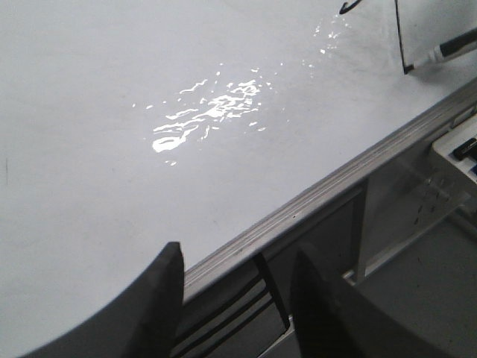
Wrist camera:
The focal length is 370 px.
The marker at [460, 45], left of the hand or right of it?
Right.
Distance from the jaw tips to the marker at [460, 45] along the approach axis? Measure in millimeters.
About 196mm.
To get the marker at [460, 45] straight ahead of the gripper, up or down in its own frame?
Up.
